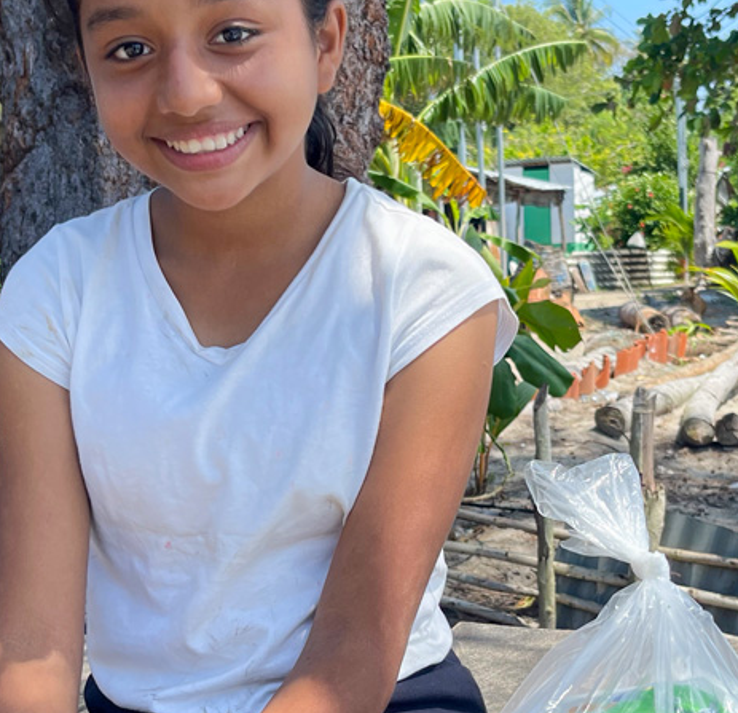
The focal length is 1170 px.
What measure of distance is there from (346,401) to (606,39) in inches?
1721

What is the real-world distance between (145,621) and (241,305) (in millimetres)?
373

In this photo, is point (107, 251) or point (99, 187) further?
point (99, 187)

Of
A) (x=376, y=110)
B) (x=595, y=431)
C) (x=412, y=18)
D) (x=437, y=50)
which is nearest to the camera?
(x=376, y=110)

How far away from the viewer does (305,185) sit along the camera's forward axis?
4.65ft

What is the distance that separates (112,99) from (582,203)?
36.5 meters

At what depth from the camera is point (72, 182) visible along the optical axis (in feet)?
9.87

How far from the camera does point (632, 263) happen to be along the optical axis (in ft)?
86.3

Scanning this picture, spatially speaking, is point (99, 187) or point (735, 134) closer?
point (99, 187)

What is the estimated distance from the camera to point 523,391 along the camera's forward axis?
4437mm

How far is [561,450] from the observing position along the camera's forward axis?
768 centimetres

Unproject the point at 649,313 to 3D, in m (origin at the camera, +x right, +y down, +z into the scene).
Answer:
(3.55, -0.54, 14.70)

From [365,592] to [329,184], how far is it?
53 centimetres

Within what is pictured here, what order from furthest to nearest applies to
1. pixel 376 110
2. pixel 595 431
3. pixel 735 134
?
pixel 595 431
pixel 735 134
pixel 376 110

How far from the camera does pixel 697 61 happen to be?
18.5 ft

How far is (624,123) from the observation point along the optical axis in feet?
136

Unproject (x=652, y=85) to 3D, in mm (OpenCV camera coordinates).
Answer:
(1397, -1327, 5810)

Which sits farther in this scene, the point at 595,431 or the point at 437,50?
the point at 437,50

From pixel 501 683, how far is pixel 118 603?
2.60 feet

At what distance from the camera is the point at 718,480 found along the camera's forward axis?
281 inches

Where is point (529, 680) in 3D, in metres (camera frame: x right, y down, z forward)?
(0.16, 0.33, 1.16)

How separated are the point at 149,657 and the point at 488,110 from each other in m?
11.2

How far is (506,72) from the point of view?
11.9 m
